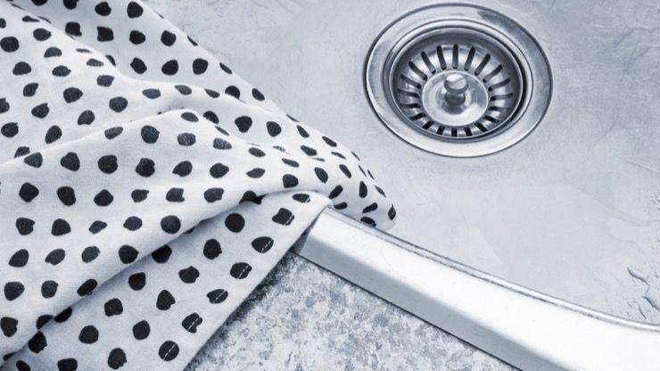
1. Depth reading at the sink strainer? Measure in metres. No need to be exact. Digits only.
0.96
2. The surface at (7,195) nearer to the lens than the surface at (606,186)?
yes
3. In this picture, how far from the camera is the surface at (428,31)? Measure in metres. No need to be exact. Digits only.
0.98
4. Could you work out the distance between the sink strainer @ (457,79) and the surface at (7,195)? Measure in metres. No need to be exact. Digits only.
0.33
